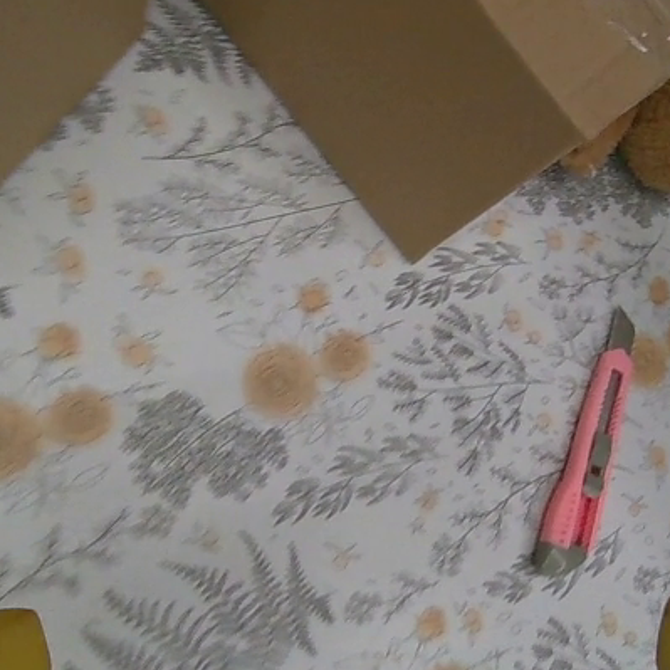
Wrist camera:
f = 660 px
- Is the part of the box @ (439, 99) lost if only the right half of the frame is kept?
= no
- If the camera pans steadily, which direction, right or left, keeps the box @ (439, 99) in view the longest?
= right
